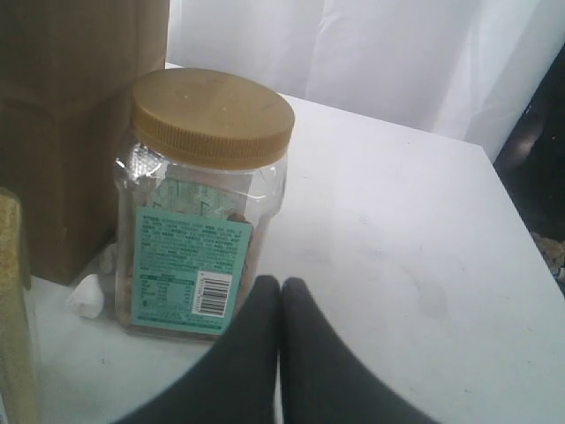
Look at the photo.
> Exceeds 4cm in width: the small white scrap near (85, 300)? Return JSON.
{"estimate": false}
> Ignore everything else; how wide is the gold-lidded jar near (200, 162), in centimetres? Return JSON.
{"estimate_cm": 8.7}
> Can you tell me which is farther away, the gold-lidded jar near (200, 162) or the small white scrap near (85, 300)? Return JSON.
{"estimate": "small white scrap"}
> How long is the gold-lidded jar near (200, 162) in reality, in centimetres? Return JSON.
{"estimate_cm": 17.5}
